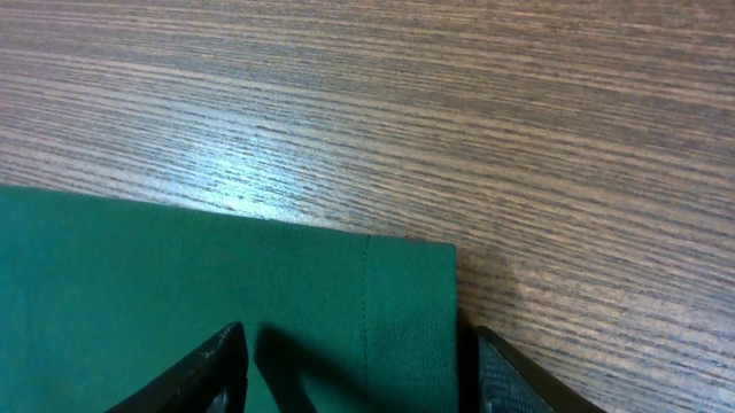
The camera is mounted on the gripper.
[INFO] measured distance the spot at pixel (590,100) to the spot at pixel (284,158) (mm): 91
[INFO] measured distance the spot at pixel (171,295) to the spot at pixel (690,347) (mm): 148
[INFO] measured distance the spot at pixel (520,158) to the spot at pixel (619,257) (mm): 35
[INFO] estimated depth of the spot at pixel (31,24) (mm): 170
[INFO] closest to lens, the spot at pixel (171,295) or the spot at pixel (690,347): spot at pixel (690,347)
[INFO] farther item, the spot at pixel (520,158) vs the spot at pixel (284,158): spot at pixel (284,158)
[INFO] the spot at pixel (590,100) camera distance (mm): 99
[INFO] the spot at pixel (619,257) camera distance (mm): 92
